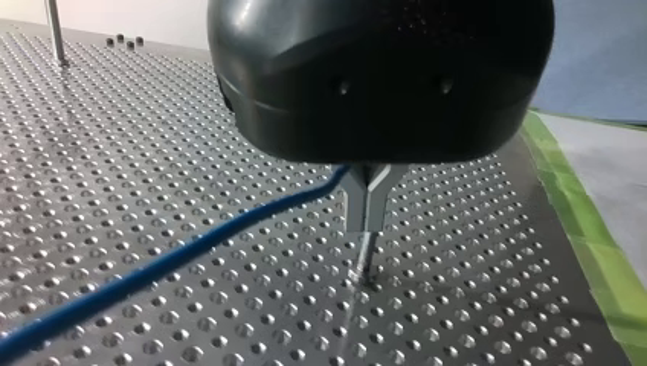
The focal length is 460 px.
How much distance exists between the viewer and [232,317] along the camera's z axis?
25.3 centimetres

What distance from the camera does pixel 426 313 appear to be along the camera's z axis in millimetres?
279

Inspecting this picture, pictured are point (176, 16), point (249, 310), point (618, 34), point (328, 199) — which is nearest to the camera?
point (249, 310)

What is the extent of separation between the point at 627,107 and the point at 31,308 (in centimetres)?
79.0

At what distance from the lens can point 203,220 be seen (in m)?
0.324

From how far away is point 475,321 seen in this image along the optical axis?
0.272m

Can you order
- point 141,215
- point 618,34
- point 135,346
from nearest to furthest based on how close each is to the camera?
point 135,346, point 141,215, point 618,34

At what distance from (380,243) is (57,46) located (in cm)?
46.9

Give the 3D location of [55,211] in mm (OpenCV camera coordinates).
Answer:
(-182, 9, 310)

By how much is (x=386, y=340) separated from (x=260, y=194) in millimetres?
163

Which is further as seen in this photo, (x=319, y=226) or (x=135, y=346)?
(x=319, y=226)

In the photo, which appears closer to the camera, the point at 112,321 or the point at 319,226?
the point at 112,321

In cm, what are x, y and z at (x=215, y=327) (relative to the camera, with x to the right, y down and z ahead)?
(-5.9, 6.8, 24.3)

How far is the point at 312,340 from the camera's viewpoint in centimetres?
24.5

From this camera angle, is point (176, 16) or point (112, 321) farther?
point (176, 16)

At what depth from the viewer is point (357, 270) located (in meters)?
0.288

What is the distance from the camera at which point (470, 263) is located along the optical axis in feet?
1.054

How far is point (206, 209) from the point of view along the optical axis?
33.4 centimetres

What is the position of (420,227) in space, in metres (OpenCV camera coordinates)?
(0.069, 0.023, 0.350)

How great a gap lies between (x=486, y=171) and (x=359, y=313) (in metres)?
0.252

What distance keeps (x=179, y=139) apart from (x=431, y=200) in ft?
0.764

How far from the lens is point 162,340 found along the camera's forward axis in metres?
0.230

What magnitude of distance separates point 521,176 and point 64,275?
1.294 feet
